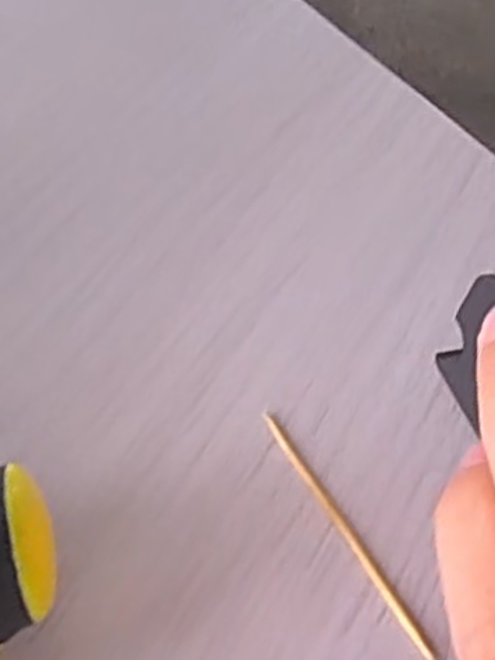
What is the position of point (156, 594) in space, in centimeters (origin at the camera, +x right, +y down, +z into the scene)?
(-1.6, 4.6, 16.0)

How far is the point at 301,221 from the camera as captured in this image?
8.69 inches

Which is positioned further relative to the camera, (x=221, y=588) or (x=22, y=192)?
(x=22, y=192)

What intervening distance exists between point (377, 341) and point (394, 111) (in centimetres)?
8.2

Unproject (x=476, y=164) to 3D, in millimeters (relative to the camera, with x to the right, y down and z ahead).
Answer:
(62, -45, 234)

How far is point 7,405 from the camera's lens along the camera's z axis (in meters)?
0.18

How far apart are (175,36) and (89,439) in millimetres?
143

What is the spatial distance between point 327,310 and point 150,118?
8.0 centimetres

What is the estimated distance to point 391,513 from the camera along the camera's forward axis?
17.2cm

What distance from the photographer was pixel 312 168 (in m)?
0.23

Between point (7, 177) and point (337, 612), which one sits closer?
point (337, 612)

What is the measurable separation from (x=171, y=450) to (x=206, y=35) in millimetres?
146

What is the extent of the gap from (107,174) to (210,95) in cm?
4.5

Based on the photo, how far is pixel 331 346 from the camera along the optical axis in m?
0.20

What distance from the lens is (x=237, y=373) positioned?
0.19 meters

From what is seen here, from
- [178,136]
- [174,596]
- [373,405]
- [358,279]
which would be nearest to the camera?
[174,596]

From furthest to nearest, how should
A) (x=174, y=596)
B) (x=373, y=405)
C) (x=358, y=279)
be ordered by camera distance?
(x=358, y=279), (x=373, y=405), (x=174, y=596)

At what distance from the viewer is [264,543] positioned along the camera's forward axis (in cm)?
16.7

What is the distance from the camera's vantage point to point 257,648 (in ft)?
0.51

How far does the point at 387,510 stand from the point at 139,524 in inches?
1.84

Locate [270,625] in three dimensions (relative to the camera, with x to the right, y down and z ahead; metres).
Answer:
(0.004, 0.050, 0.159)

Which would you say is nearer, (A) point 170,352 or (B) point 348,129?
(A) point 170,352

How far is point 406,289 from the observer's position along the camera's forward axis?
0.21 meters
